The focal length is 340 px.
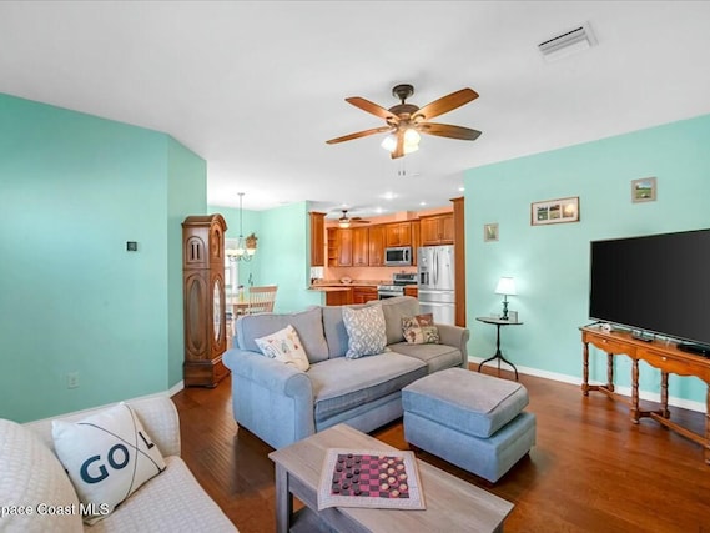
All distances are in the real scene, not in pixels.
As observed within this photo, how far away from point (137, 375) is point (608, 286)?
4.61 metres

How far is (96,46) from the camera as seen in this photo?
1977mm

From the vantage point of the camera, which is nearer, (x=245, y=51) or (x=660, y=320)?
(x=245, y=51)

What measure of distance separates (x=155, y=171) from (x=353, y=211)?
5.24m

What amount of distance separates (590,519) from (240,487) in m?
1.97

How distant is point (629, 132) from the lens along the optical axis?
140 inches

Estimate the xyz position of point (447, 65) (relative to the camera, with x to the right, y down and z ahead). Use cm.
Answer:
(60, -133, 227)

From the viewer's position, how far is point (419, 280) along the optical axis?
6473 millimetres

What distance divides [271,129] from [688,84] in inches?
132

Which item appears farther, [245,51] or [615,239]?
[615,239]

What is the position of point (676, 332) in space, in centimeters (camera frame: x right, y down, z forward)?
(246, 51, 273)

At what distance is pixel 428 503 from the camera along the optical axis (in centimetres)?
130

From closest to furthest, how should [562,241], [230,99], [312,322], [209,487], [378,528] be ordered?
1. [378,528]
2. [209,487]
3. [230,99]
4. [312,322]
5. [562,241]

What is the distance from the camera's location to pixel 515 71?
2.38 meters

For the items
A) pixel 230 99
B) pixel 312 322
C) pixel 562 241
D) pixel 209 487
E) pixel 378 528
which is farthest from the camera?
pixel 562 241

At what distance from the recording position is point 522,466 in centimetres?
235

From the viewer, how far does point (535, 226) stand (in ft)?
13.8

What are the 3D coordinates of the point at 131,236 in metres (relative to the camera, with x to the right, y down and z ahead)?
(-2.15, -0.28, 3.14)

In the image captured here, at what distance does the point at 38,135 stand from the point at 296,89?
2.18 metres

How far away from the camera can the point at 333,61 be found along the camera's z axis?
7.18ft

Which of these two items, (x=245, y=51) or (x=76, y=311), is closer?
(x=245, y=51)

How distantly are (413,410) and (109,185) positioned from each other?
10.7ft

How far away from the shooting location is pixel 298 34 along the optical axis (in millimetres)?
1923
